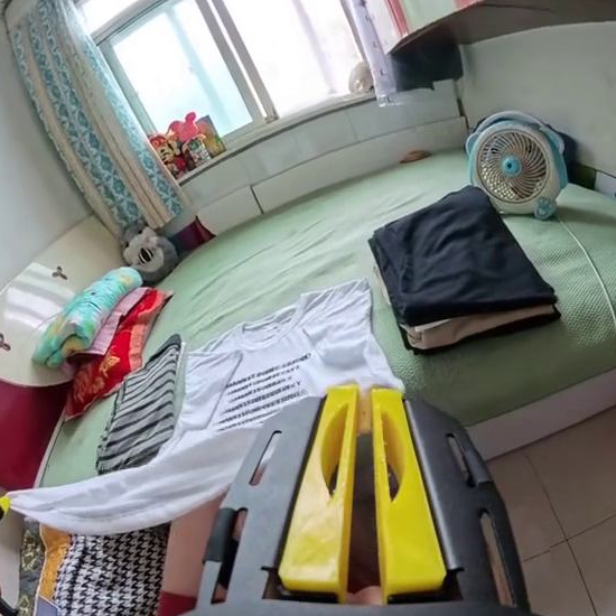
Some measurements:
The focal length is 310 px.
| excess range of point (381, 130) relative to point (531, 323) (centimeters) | 122.7 |
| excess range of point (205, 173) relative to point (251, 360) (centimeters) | 104.5 |
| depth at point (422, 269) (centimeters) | 52.4 |
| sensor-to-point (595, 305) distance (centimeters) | 41.6 |
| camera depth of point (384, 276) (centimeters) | 58.6 |
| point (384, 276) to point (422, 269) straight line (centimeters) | 8.1 |
